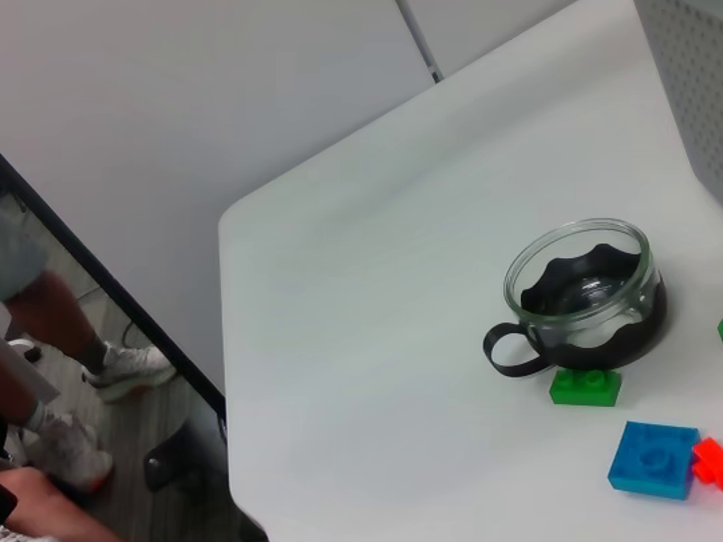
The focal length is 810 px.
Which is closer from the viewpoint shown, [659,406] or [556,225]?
[659,406]

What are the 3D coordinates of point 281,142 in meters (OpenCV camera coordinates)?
(-0.077, -0.124, 0.789)

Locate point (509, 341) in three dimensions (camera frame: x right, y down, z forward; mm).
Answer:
(86, 41, 467)

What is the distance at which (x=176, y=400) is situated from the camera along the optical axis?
1964mm

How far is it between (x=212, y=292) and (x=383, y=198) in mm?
282

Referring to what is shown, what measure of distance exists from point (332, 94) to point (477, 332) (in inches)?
14.34

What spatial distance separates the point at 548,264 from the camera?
442 mm

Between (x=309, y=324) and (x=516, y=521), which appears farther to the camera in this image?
(x=309, y=324)

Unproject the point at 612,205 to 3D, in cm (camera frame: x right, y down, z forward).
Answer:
(15.8, -4.1, 51.2)

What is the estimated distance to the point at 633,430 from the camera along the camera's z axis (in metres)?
0.365

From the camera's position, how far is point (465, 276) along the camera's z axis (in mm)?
532

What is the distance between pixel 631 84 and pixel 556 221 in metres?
0.147

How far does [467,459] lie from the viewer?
41.8cm

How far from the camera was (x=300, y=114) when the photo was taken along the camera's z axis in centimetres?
77.8

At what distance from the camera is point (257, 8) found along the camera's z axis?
2.354 ft

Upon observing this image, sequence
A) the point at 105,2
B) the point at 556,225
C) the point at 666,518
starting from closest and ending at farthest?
the point at 666,518 < the point at 556,225 < the point at 105,2

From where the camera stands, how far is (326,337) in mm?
560

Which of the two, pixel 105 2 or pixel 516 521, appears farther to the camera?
pixel 105 2

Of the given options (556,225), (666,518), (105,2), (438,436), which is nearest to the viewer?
(666,518)

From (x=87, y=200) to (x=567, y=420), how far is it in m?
0.547

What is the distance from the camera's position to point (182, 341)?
89.2 centimetres

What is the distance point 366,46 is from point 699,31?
443mm

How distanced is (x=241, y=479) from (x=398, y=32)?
1.460 ft
